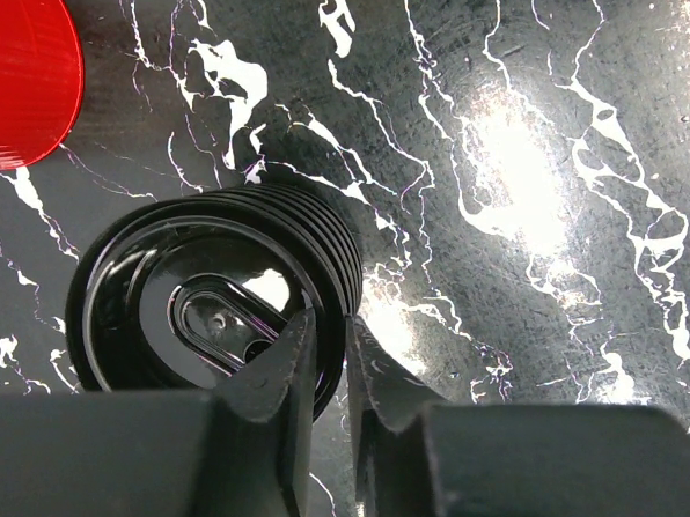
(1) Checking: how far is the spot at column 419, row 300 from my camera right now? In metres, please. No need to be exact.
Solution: about 0.23 m
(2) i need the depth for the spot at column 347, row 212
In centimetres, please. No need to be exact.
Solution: about 22 cm
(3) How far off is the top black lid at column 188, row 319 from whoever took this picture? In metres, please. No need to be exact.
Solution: about 0.16 m
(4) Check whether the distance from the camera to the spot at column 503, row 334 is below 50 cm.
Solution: yes
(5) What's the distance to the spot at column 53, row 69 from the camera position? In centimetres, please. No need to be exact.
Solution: about 19 cm
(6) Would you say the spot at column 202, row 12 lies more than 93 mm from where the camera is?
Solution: yes
